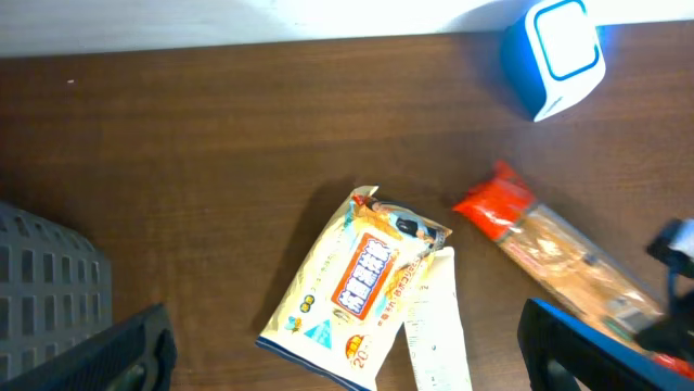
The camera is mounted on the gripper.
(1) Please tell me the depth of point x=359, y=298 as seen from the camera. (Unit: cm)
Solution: 37.1 centimeters.
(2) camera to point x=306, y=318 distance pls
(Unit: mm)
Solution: 371 millimeters.
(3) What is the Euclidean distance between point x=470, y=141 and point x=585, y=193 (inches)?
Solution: 6.3 inches.
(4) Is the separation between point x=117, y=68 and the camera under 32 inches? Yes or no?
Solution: Yes.
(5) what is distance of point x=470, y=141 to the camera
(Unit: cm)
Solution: 45.5 centimeters.
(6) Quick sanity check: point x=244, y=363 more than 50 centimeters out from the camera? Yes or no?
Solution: No.
